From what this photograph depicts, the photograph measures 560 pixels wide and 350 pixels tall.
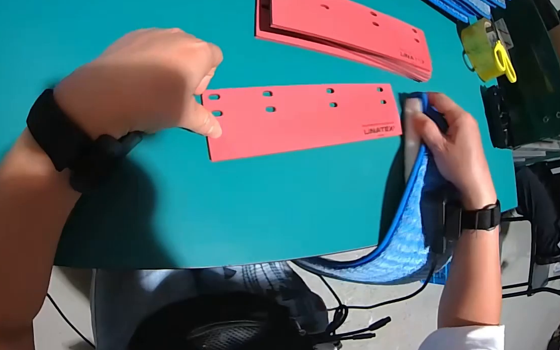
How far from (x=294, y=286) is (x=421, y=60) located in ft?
1.211

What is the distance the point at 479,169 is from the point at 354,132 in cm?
14.3

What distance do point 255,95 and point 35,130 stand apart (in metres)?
0.191

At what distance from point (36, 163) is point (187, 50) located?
0.116 m

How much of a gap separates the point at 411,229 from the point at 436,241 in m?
0.040

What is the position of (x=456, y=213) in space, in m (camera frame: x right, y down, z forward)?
(0.184, 0.044, 0.285)

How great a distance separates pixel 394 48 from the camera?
12.71 inches

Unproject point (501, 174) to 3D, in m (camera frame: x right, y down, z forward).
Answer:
(0.393, 0.010, 0.450)

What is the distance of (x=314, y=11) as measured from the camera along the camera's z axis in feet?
0.933

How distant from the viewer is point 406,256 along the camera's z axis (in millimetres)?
322

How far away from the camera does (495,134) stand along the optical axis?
447 millimetres

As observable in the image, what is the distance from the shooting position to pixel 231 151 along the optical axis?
25.9cm

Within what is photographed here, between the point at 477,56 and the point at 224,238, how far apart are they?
1.620 ft

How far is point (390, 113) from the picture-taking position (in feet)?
1.106

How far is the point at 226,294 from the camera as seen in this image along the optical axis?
41.7cm

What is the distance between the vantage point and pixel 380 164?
0.325 meters

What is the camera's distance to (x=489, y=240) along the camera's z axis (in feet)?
0.914

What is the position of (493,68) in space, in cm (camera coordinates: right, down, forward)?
(36.4, -16.5, 40.9)
